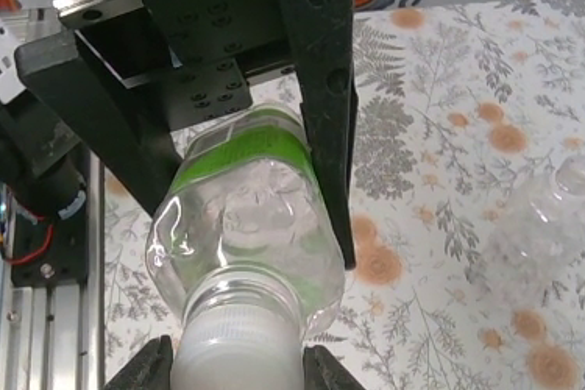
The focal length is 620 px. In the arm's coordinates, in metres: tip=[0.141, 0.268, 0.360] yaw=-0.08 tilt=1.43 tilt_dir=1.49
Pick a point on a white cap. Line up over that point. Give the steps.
White cap: pixel (237, 368)
Going straight down, the gripper lands at: (239, 357)
Gap right in the picture ≈ 0.000 m
Gap up in the picture ≈ -0.008 m
Picture right, in the arm's axes = (cos(yaw), sin(yaw)) = (cos(-0.08), sin(-0.08)) = (0.997, -0.080)
Picture up, in the arm's axes = (-sin(yaw), cos(yaw)) = (0.080, 0.997)
Move = gap right × picture right + gap up × picture up = 0.000 × (0.997, -0.080) + (-0.008) × (0.080, 0.997) = (-0.001, -0.008) m
Goal = tip + move = (0.141, 0.268) + (-0.001, -0.008) = (0.140, 0.260) m
Distance to move = √((-0.001)² + (-0.008)²) = 0.008 m
Already lined up (within 0.02 m)? 0.008 < 0.02, so yes
